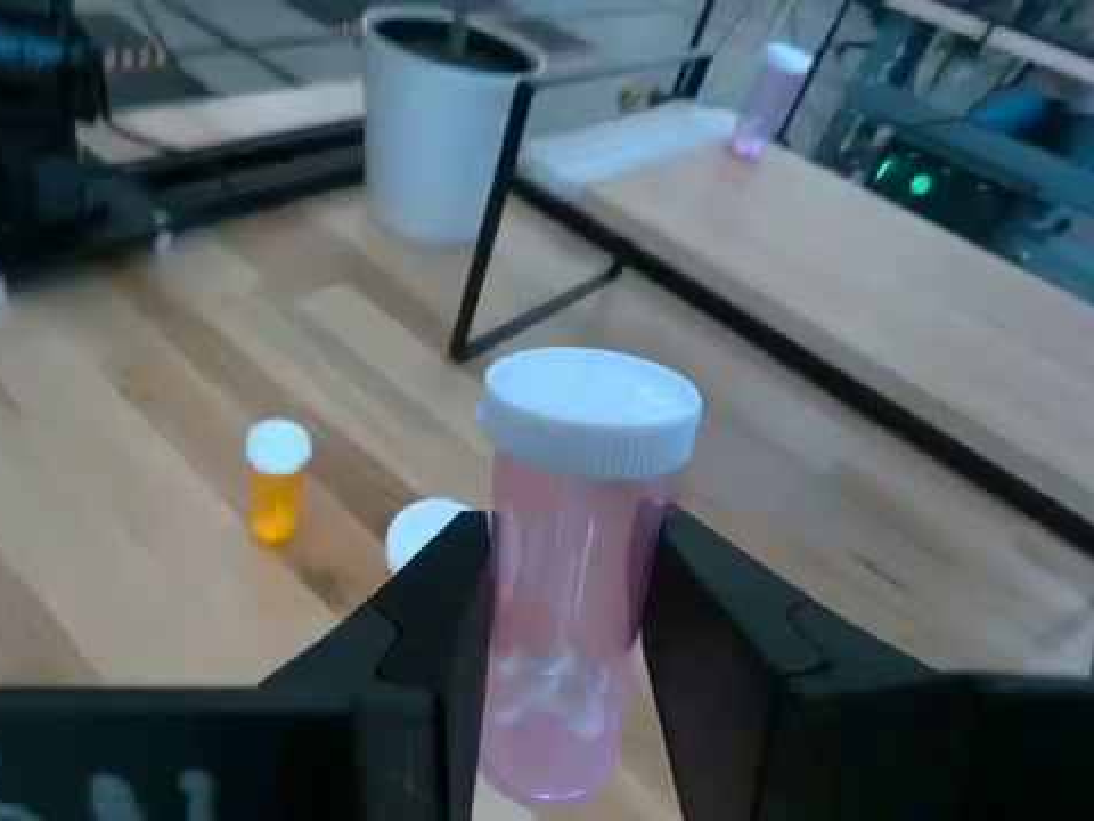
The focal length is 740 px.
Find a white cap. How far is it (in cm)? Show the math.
Pixel: (591, 411)
Endpoints: (484, 395), (695, 432)
Apparent size = sqrt((695 - 484)**2 + (432 - 395)**2) = 214 px
Actual size ~ 2.5 cm
Distance = focal length * actual size / apparent size = 740 * 2.5 / 214 = 8.6 cm
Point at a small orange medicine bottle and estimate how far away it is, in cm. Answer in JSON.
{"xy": [276, 445], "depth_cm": 31.3}
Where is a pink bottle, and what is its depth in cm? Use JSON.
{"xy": [787, 60], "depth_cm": 42.1}
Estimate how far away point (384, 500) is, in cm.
38.5
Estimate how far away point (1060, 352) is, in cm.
37.0
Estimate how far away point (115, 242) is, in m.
0.460
